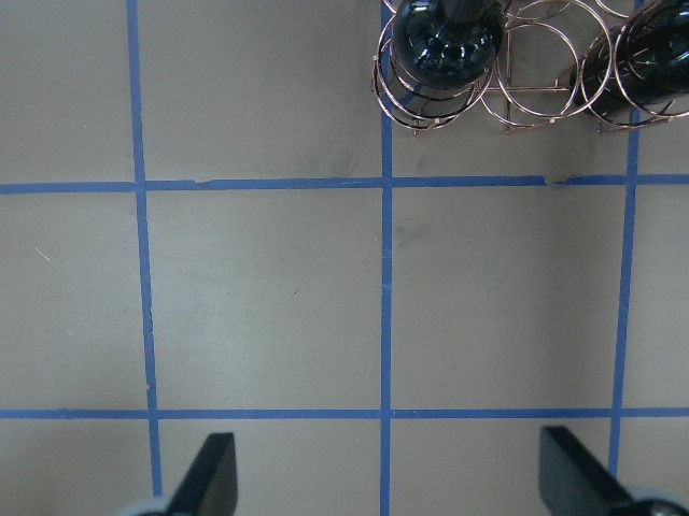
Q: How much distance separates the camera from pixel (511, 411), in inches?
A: 20.2 inches
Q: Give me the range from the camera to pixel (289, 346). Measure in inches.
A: 20.1 inches
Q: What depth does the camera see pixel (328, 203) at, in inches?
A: 19.3 inches
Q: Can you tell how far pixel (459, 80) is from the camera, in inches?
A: 12.5 inches
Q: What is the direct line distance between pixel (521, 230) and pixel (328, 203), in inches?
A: 7.5 inches
